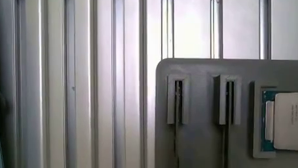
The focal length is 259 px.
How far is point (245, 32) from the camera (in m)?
0.209
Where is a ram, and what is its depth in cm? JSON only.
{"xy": [175, 146], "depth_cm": 19.9}
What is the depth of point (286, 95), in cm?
18.7
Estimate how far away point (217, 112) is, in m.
0.191
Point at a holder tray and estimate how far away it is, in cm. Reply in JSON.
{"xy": [202, 160], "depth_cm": 20.2}
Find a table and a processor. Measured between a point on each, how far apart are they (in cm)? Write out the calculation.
Table: pixel (84, 114), depth ≈ 21.1 cm
Processor: pixel (297, 119), depth ≈ 18.8 cm
Difference across the image ≈ 16.2 cm
Depth difference = 21.1 − 18.8 = 2.3 cm
Straight-line distance = √(difference across the image² + depth difference²) = √(16.2² + 2.3²) = 16.4 cm
